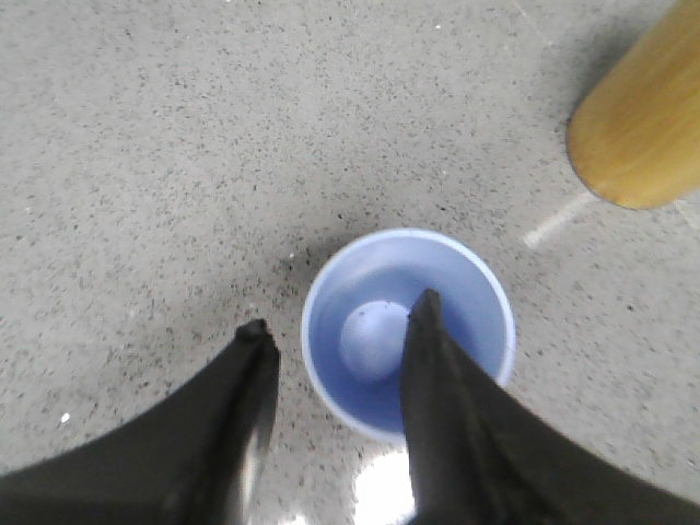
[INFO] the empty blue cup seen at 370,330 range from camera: 29 cm
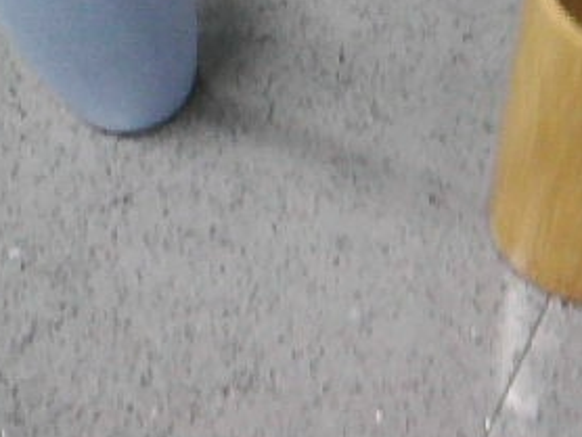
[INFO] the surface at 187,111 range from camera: 43 cm
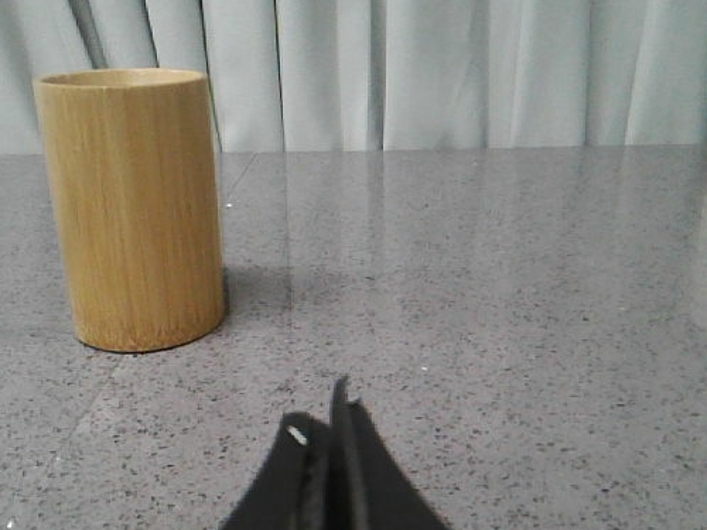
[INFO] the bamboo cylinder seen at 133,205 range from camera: 32 cm
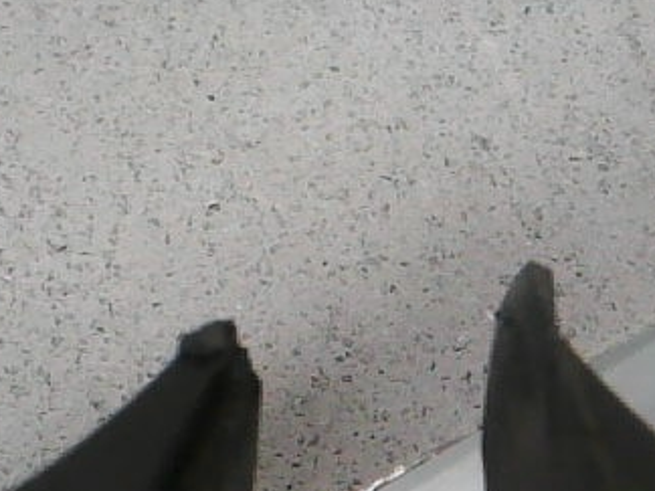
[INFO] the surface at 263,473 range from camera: 29 cm
